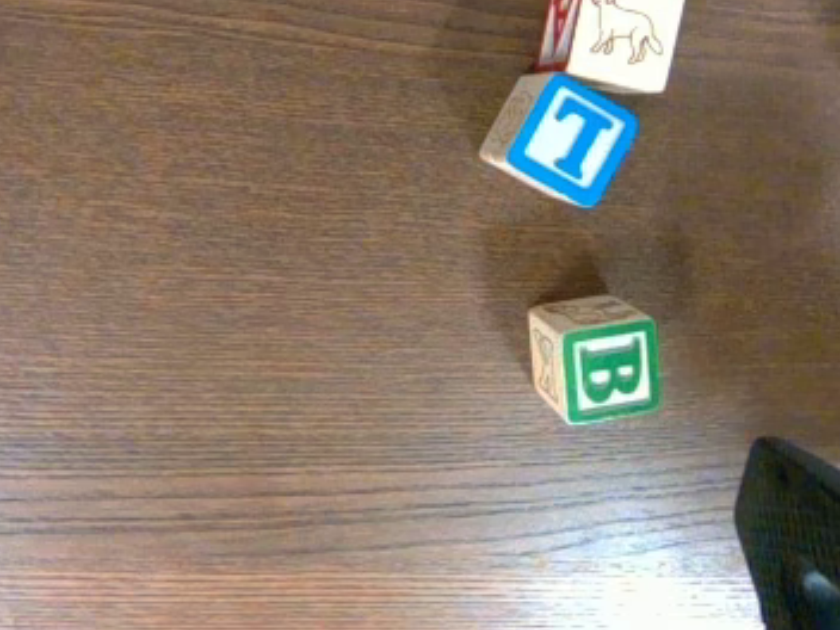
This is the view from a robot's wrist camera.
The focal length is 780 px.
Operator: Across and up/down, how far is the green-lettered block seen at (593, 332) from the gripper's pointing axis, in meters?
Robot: 0.068 to the right; 0.063 down
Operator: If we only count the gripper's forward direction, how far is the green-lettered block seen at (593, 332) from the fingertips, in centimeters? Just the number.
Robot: 12.2
